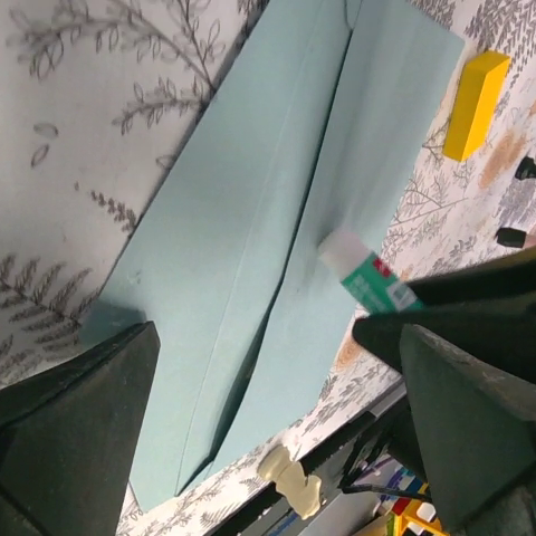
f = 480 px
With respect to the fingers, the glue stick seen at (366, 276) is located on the right.
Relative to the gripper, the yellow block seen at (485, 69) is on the right.
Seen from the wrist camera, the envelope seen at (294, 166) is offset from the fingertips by 0.7 cm right.
